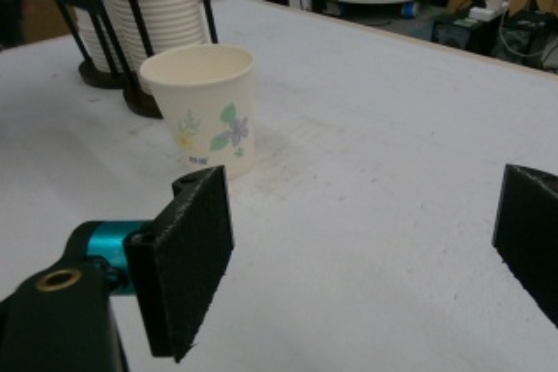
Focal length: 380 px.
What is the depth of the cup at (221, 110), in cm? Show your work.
True size ≈ 5.9 cm
Opposite edges: (163, 112), (254, 110)
Size in pixels = sqrt((254 - 163)^2 + (112 - 110)^2) = 91 px
Depth = focal length * true size / size in pixels = 380 * 5.9 / 91 = 24.6 cm
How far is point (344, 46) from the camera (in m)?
0.502
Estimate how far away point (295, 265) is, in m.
0.226
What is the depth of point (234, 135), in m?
0.263
